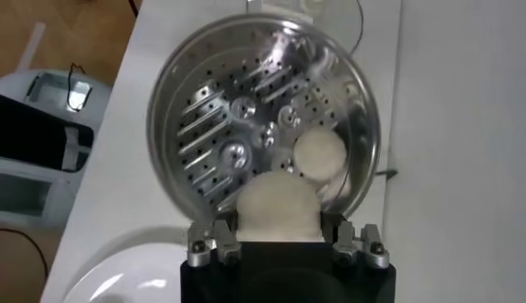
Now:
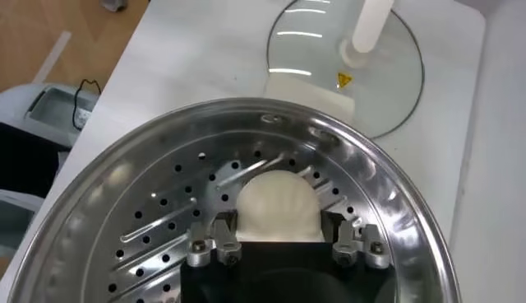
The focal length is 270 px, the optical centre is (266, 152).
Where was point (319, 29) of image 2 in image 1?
out of view
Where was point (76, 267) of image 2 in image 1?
[163, 124]
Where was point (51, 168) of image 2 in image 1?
[61, 141]
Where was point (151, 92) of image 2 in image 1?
[164, 45]
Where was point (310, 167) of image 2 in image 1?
[290, 66]
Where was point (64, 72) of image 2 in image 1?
[44, 60]
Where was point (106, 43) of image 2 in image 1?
[83, 30]
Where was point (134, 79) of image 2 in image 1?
[149, 36]
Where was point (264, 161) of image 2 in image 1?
[261, 65]
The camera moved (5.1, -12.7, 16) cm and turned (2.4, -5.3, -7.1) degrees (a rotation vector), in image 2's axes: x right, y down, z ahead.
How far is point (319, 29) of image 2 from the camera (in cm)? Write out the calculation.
Same point in image 1: out of view, so can't triangulate
Estimated depth ≈ 48.2 cm
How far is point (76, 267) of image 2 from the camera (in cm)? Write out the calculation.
Same point in image 1: (163, 124)
Lens distortion: small
Without the rotation = (163, 124) rotated by (-2.4, 5.3, 7.1) degrees = (194, 125)
Parallax in y = 125 − 267 = -142 px
Pixels from centre = 125 − 152 = -27 px
Depth = (focal length × move down − pixels from centre × move ahead) ÷ parallax = (270 × (-12.7) − (-27) × 16) ÷ (-142) = (-3429 − (-432)) ÷ (-142) = -2997 ÷ (-142) = 21.1 cm
